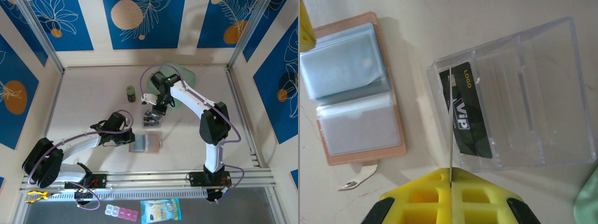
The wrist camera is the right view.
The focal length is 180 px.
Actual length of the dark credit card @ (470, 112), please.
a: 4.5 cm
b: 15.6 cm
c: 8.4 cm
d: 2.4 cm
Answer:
c: 8.4 cm
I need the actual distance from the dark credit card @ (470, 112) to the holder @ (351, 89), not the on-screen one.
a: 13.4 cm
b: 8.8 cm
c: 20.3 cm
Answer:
a: 13.4 cm
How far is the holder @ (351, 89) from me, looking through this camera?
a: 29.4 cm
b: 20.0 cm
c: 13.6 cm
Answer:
b: 20.0 cm
